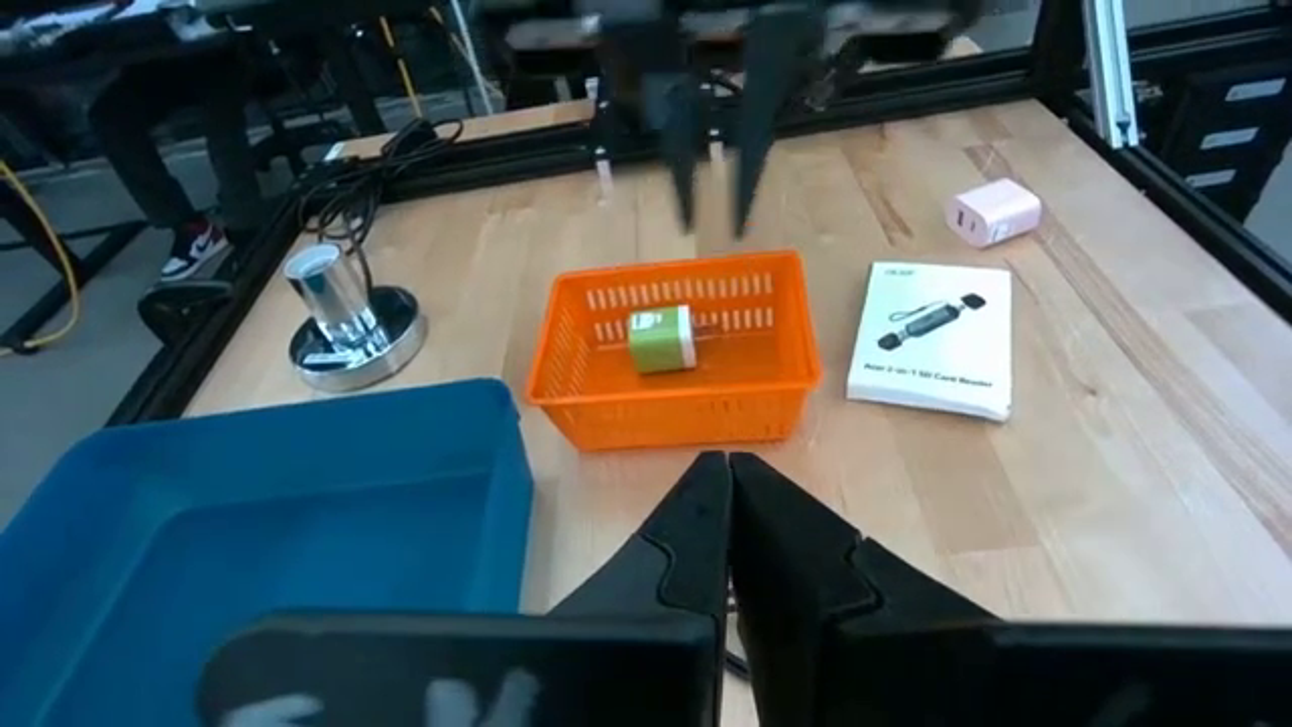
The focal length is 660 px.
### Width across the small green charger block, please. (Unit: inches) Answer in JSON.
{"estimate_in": 1.5}

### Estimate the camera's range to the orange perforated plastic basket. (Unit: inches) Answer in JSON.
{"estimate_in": 13.0}

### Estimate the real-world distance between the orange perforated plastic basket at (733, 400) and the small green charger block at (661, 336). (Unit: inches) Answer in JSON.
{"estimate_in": 3.2}

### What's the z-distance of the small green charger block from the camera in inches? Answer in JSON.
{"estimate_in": 15.5}

